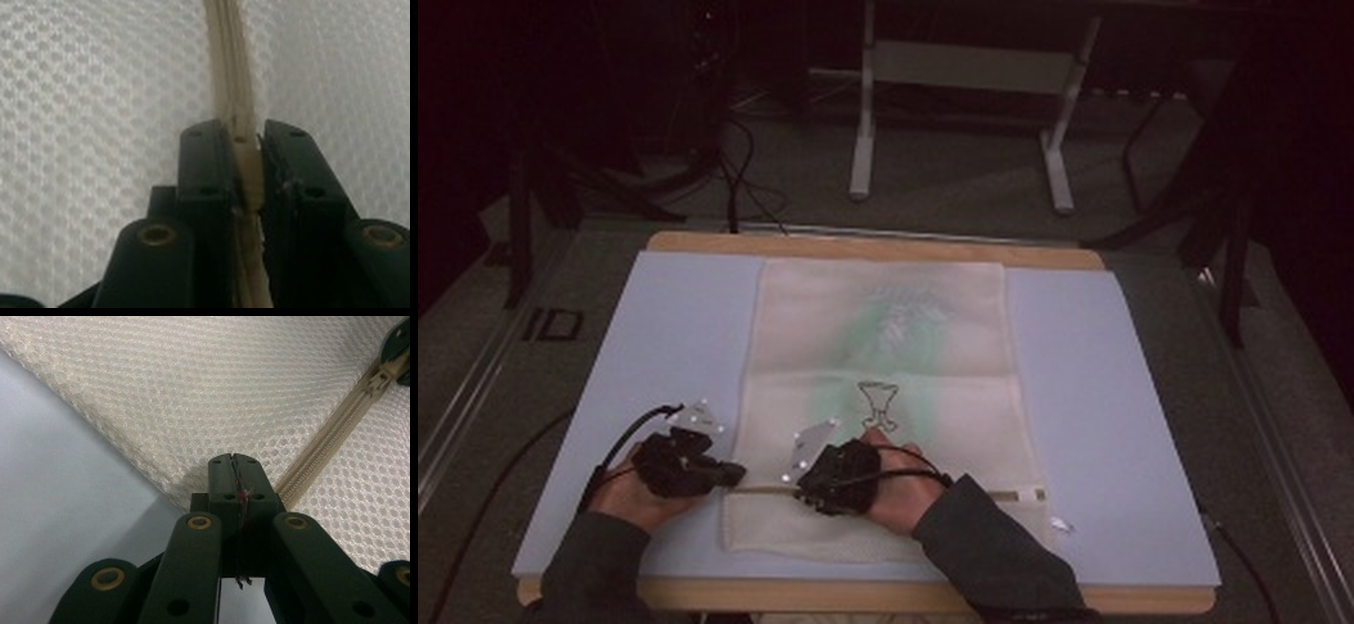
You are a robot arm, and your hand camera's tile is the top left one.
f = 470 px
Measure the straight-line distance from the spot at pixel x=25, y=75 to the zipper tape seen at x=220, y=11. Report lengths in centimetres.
Approximately 5.1 cm
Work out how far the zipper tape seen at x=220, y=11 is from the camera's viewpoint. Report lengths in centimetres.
Approximately 12.2 cm
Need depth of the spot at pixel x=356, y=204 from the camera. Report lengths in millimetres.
Approximately 115 mm
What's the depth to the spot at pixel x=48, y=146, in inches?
Approximately 4.1 in
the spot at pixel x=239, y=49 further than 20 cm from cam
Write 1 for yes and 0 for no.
0
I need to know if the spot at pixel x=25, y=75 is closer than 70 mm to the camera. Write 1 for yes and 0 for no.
0
